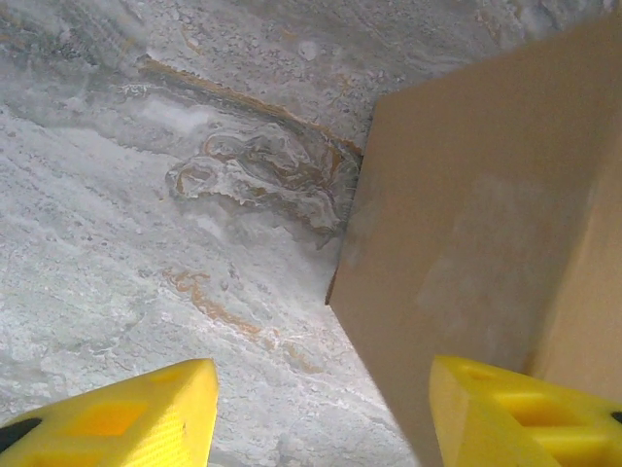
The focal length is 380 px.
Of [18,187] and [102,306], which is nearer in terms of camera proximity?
[18,187]

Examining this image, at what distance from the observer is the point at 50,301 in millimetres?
223

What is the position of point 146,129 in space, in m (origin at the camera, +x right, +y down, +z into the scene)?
(-0.093, -0.057, 0.209)

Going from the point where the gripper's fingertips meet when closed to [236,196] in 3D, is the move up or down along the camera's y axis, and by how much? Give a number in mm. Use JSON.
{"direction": "up", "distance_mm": 58}

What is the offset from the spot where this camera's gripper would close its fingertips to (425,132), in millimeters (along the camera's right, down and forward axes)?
(45, -77, 67)

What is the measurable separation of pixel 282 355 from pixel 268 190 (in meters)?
0.112

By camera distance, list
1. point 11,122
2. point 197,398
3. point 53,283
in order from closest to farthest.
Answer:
1. point 197,398
2. point 11,122
3. point 53,283

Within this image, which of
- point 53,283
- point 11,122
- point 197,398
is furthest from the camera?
point 53,283

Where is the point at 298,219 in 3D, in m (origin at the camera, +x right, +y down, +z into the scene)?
(-0.010, -0.009, 0.236)

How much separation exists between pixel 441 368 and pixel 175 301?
7.52 inches

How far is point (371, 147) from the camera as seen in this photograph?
22.0 centimetres

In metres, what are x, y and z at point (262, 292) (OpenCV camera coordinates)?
(-0.034, 0.037, 0.244)

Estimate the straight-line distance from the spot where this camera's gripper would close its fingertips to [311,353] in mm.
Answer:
174

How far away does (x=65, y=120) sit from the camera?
201 millimetres

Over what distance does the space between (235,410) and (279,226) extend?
0.437 feet

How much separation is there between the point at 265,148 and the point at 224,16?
72 mm

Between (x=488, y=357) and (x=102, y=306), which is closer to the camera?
(x=488, y=357)

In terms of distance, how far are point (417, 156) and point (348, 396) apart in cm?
18.8

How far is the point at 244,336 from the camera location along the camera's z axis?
0.818 feet

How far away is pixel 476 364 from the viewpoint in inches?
3.21

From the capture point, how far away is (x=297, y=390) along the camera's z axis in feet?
0.874

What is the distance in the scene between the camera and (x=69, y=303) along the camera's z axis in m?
0.225

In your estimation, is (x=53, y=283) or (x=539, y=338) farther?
(x=53, y=283)

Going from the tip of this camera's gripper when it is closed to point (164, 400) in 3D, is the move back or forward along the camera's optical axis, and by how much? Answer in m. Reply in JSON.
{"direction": "back", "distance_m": 0.024}

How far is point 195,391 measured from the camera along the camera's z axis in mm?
79

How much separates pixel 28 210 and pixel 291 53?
0.170 meters

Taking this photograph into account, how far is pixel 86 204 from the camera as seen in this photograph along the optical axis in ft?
0.699
